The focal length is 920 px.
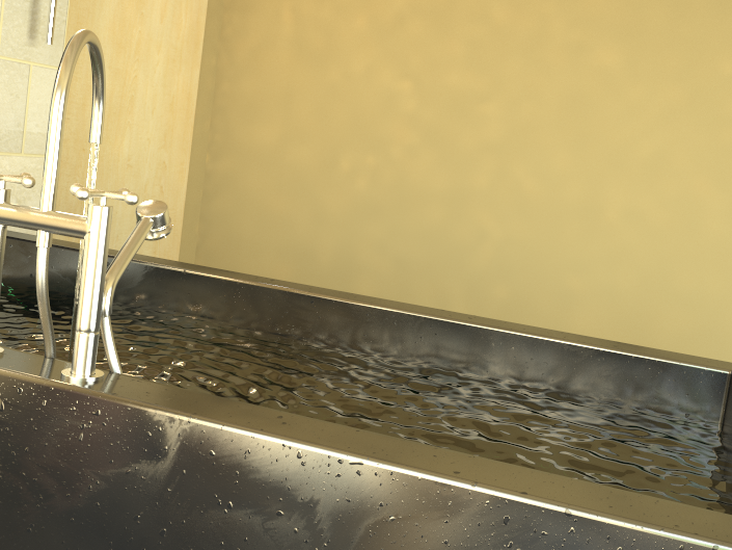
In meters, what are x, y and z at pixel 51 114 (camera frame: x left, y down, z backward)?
(0.41, -0.21, -1.21)

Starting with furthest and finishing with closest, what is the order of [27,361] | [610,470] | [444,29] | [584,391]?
[444,29], [584,391], [610,470], [27,361]

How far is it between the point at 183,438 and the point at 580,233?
3.37m

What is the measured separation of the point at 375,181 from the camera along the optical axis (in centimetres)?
458

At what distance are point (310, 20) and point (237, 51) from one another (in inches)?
17.4

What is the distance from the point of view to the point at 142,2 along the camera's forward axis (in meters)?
4.14

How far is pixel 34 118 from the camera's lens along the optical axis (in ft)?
10.4

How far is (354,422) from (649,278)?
9.57ft

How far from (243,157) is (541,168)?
157 centimetres

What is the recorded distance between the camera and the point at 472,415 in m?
1.69

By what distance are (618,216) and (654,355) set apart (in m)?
2.41

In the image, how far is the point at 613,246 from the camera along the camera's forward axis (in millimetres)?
4198

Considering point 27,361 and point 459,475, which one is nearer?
point 459,475

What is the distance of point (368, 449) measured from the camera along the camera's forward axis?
1.07m

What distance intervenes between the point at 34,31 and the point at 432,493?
2607 millimetres

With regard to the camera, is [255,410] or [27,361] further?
[27,361]

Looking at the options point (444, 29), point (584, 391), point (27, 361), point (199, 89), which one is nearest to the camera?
point (27, 361)

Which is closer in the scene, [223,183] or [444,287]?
[444,287]

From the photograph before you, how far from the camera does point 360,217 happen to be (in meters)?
4.62

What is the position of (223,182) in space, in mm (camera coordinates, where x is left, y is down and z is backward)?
(751, -490, -4879)

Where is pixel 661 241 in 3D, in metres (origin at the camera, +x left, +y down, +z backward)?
(-1.34, -0.15, -4.12)

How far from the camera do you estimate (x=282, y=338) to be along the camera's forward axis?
84.4 inches

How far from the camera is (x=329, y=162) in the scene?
15.3 ft
